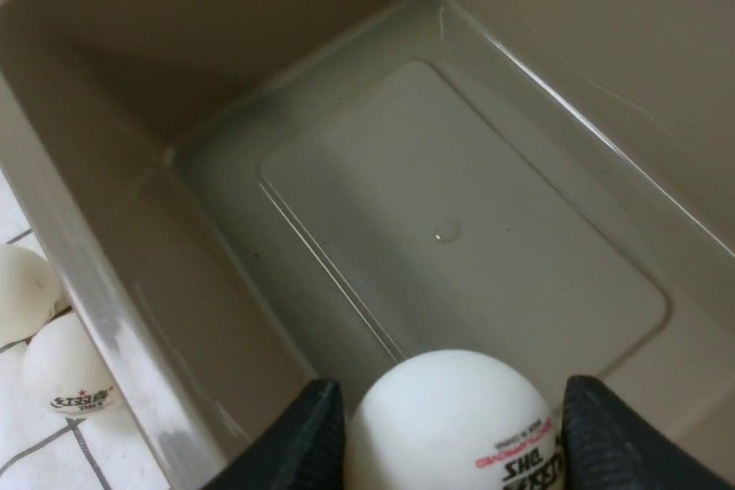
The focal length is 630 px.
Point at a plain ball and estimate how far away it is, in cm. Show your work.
Location: (17, 290)
Endpoints: (16, 246), (16, 341)
Apparent size = 341 - 246 = 95 px
Actual size ≈ 3.9 cm
Depth = focal length × actual size / apparent size = 630 × 3.9 / 95 = 25.9 cm
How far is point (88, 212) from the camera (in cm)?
19.0
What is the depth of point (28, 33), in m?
0.233
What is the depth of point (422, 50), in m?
0.317
